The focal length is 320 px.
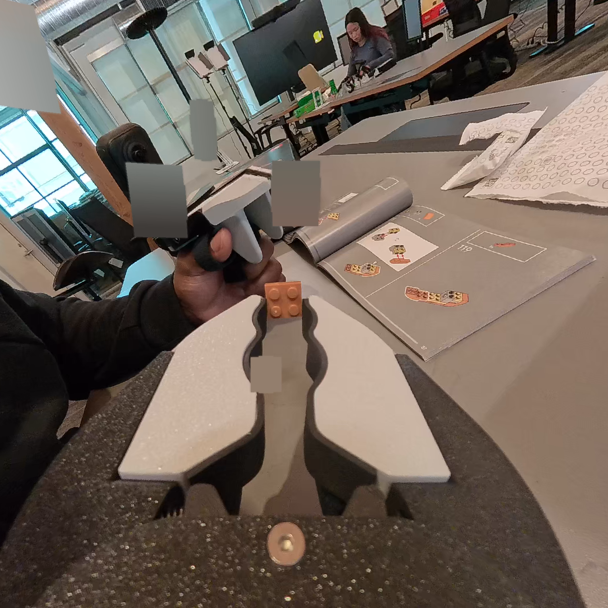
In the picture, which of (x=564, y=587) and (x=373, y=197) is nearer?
(x=564, y=587)

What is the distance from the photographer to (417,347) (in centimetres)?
21.6

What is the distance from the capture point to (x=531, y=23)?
494.9 cm

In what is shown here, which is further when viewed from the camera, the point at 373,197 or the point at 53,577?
the point at 373,197

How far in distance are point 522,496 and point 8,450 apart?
32.5 centimetres

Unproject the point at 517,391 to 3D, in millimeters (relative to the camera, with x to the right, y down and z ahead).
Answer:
(109, 45, 168)

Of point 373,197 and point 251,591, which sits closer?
point 251,591

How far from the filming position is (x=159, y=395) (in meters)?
0.08

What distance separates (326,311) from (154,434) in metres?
0.07

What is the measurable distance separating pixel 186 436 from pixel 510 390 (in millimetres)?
169

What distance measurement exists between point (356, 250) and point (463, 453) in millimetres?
282

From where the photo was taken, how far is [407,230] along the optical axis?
32.8 cm

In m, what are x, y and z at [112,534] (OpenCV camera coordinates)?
(-0.032, 0.039, 0.050)

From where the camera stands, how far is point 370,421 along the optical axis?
0.07m

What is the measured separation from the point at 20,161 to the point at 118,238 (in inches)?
146.04

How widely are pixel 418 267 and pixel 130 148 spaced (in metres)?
0.27

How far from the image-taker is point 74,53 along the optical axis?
4988 millimetres

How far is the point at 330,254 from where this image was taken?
14.35 inches

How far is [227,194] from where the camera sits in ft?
0.75

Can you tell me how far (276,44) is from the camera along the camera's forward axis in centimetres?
499.3

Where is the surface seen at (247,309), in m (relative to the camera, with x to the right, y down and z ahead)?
(-0.020, 0.002, 0.113)
